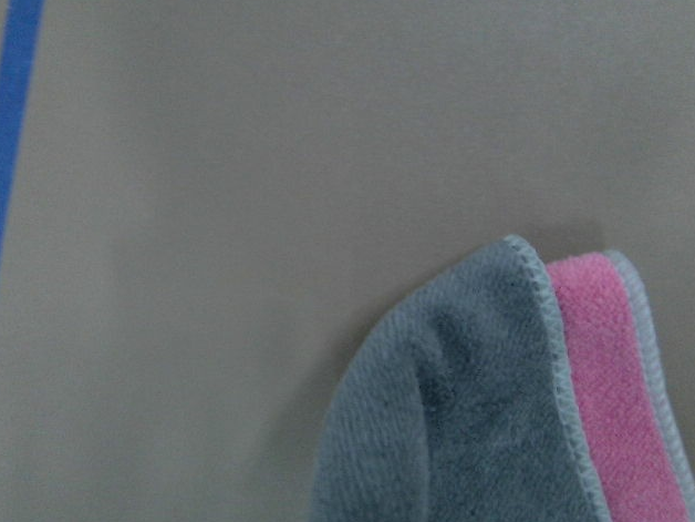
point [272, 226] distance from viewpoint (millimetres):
161
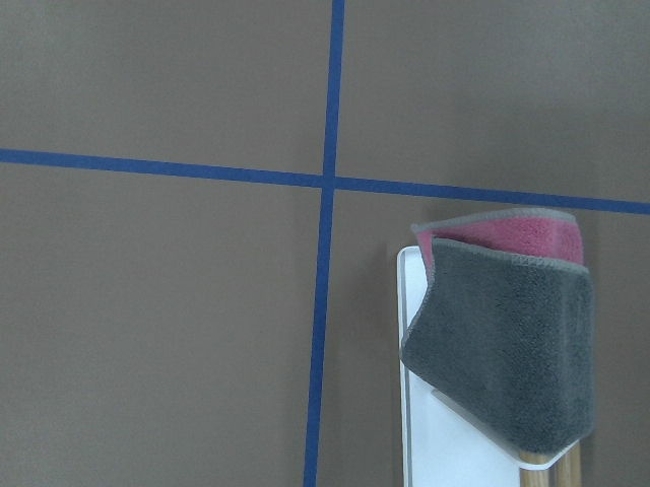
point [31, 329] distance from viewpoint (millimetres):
347
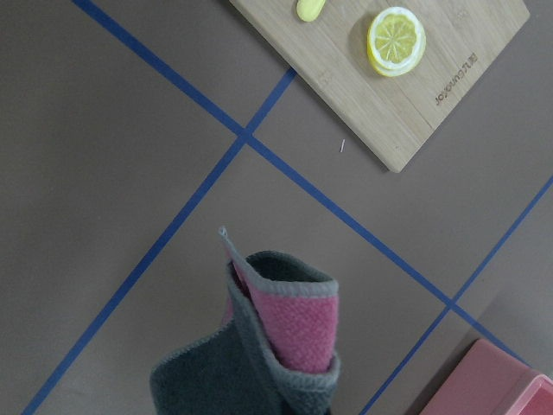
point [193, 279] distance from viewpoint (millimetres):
433
